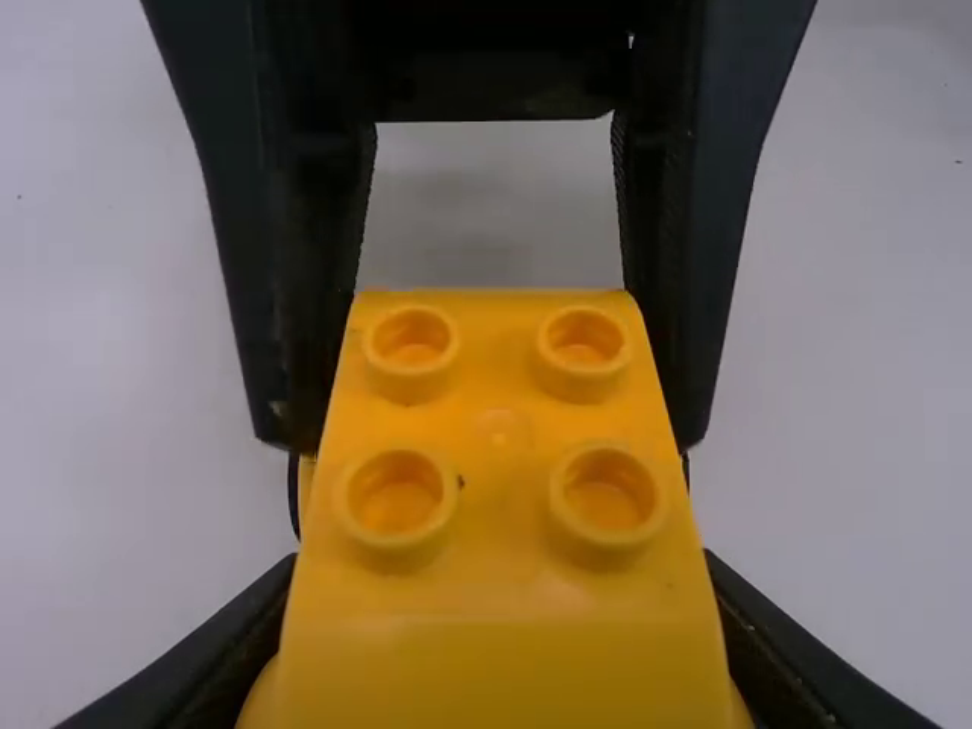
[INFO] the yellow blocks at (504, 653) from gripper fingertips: 5.2 cm
